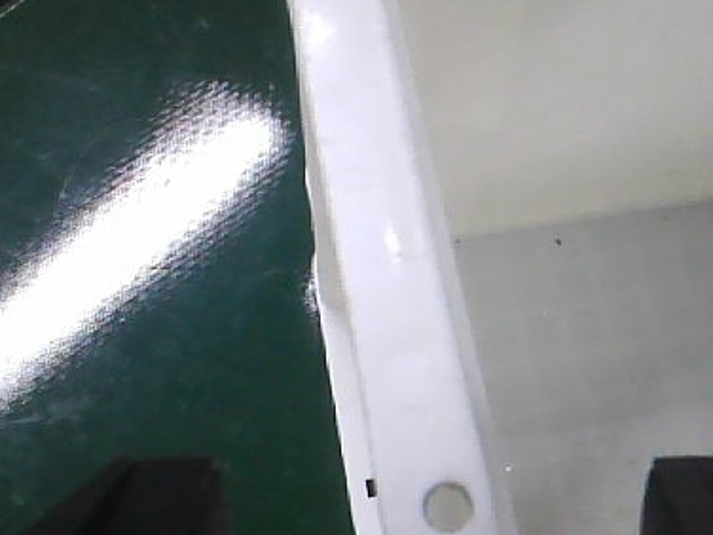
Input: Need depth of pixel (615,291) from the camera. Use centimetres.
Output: Around 35.9 centimetres.
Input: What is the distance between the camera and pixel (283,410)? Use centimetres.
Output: Roughly 35.3 centimetres from the viewpoint.
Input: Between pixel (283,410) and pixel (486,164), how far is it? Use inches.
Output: ~4.7 inches
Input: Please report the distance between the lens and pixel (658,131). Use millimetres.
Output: 313 millimetres, roughly.
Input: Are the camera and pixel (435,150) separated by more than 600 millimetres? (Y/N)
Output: N.
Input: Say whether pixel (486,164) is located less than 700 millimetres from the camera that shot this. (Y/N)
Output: Y.
